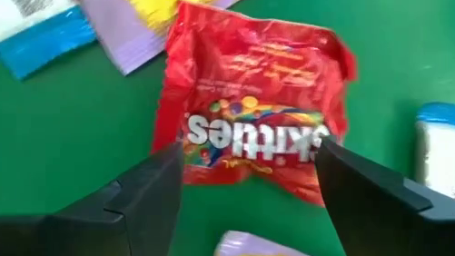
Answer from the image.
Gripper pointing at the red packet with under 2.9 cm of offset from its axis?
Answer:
Yes
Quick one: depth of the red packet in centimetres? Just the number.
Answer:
10.9
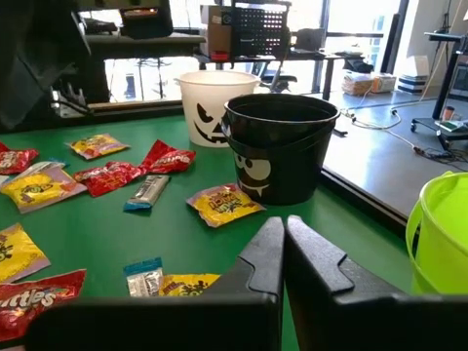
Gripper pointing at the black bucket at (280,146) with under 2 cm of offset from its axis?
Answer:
No
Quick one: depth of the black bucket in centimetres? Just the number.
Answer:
35.7
